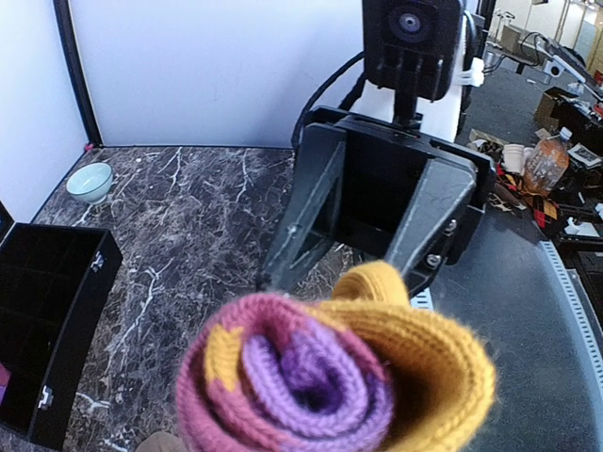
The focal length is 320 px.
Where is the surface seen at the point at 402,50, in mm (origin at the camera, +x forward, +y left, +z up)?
(117, -46, 74)

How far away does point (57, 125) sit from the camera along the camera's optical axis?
66.6 centimetres

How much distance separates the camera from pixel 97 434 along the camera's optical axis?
12.43 inches

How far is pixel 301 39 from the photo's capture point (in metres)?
0.649

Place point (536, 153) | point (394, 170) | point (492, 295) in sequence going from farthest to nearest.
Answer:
point (536, 153) → point (492, 295) → point (394, 170)

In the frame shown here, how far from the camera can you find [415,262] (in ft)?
0.347

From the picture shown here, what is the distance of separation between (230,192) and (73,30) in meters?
0.639

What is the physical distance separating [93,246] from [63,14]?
630 mm

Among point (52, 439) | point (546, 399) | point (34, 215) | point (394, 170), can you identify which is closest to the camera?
point (394, 170)

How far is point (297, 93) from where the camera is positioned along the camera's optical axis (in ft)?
2.470

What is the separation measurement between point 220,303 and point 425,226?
419mm

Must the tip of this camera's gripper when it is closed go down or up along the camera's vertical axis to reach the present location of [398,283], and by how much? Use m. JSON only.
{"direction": "up", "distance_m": 0.037}

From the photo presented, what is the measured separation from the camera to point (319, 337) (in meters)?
0.065

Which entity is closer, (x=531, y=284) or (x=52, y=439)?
(x=52, y=439)

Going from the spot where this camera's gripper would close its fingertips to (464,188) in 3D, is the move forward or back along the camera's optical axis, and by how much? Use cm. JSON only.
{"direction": "forward", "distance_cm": 2.4}

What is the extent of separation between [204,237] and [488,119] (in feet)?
10.069

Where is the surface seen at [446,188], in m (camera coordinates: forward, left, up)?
(0.117, -0.060, 0.015)

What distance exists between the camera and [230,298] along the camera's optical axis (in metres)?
0.488

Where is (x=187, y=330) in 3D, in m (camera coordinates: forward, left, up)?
(0.443, 0.157, -0.151)

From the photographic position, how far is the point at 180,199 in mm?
642

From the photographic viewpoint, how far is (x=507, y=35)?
3.794 m

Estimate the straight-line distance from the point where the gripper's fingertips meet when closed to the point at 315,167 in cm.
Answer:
8.8

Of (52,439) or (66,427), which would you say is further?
(66,427)

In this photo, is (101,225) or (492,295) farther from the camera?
(101,225)

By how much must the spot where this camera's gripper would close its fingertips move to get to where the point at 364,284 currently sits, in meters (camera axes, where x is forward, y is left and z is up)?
(0.001, -0.018, 0.037)

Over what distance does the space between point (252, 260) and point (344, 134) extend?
0.422 metres

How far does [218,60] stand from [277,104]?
0.187m
